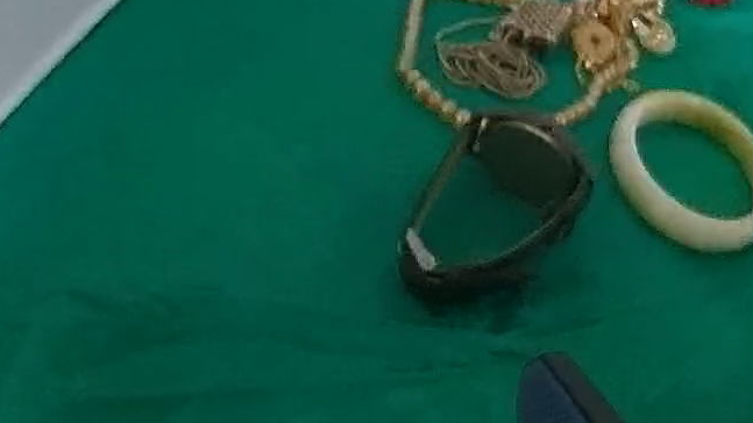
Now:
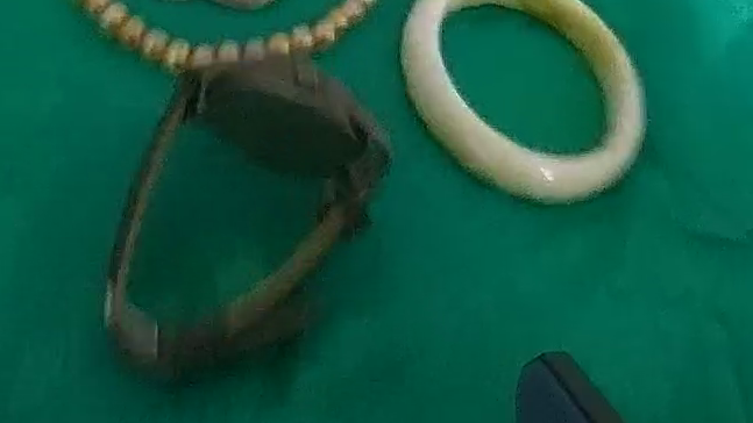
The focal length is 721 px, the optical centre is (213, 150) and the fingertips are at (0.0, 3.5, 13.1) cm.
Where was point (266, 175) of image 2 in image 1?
[512, 198]
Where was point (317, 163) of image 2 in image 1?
[546, 191]
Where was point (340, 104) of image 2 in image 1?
[567, 147]
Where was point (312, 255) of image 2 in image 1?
[537, 237]
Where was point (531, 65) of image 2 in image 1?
[700, 162]
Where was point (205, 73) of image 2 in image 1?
[482, 120]
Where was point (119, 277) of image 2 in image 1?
[418, 224]
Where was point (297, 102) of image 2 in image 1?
[540, 138]
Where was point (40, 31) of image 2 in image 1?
[370, 92]
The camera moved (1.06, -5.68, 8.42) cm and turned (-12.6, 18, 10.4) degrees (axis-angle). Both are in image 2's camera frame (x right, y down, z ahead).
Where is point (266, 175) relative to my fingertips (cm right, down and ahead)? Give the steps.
Match in image 1: (512, 198)
Lens distortion: large, but it has little effect on this depth
Corrected for the turn = (512, 198) rotated by (12.6, -18, -10.4) degrees = (262, 8)
Shift in y = 8 - 175 = -167 px
Pixels from centre = 8 - 150 = -142 px
Depth = (focal length * move down - pixels from centre * move ahead) / shift = (721 * (-5.68) - (-142) * 8.42) / (-167) = (-4095.28 - (-1195.64)) / (-167) = -2899.64 / (-167) = 17.4 cm
Right of the camera = (x - centre x) * depth / focal length = (266 - 213) * 17.4 / 721 = 1.3 cm
Down from the camera = (y - centre y) * depth / focal length = (175 - 150) * 17.4 / 721 = 0.6 cm
From the fingertips = (right, down, depth) - fingertips = (1.3, 0.6, 17.4) - (0.0, 3.5, 13.1) = (1.3, -2.9, 4.3) cm
Between the fingers? no
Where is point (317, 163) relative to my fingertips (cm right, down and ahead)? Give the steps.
Match in image 1: (546, 191)
Lens distortion: large, but it has little effect on this depth
Corrected for the turn = (546, 191) rotated by (12.6, -18, -10.4) degrees = (291, -3)
Shift in y = -3 - 163 = -166 px
Pixels from centre = -3 - 150 = -153 px
Depth = (focal length * move down - pixels from centre * move ahead) / shift = (721 * (-5.68) - (-153) * 8.42) / (-166) = (-4095.28 - (-1288.26)) / (-166) = -2807.02 / (-166) = 16.9 cm
Right of the camera = (x - centre x) * depth / focal length = (317 - 213) * 16.9 / 721 = 2.4 cm
Down from the camera = (y - centre y) * depth / focal length = (163 - 150) * 16.9 / 721 = 0.3 cm
From the fingertips = (right, down, depth) - fingertips = (2.4, 0.3, 16.9) - (0.0, 3.5, 13.1) = (2.4, -3.2, 3.8) cm
Between the fingers? no
